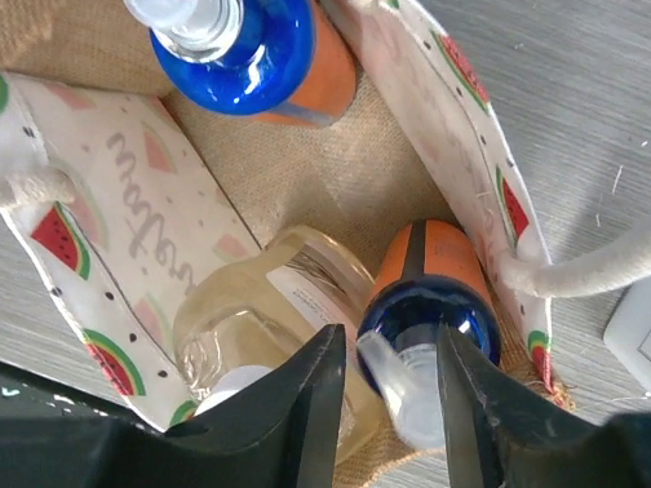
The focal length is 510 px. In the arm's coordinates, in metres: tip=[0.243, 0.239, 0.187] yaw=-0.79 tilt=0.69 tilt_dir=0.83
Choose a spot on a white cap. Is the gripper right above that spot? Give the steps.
White cap: pixel (406, 377)
Spot straight below the gripper: (394, 310)
Error right in the picture ≈ 0.005 m
Error up in the picture ≈ -0.016 m
Picture right, in the arm's axes = (cos(yaw), sin(yaw)) = (cos(-0.79), sin(-0.79)) = (0.704, -0.710)
Picture up, in the arm's axes = (-sin(yaw), cos(yaw)) = (0.710, 0.704)
Move = error right × picture right + error up × picture up = 0.005 × (0.704, -0.710) + (-0.016) × (0.710, 0.704) = (-0.008, -0.015) m
Goal = tip + move = (0.243, 0.239) + (-0.008, -0.015) = (0.235, 0.224) m
Length of the move = √((-0.008)² + (-0.015)²) = 0.017 m
Lined up (within 0.02 m)? 0.017 < 0.02, so yes
